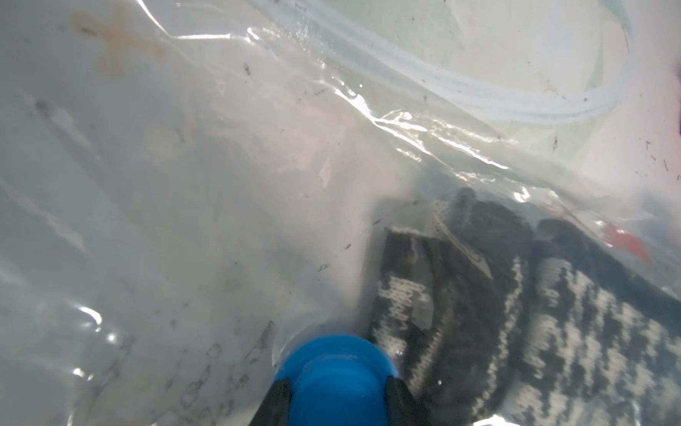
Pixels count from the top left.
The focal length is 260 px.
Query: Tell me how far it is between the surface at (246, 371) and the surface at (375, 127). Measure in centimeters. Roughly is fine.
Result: about 10 centimetres
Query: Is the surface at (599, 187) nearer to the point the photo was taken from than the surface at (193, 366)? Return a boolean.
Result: false
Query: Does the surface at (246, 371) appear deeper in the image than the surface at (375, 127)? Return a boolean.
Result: false
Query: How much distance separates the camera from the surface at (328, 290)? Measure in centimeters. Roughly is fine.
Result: about 10 centimetres
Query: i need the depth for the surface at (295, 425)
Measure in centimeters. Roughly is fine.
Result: about 7 centimetres
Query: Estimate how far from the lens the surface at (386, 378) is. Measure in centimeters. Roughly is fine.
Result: about 8 centimetres
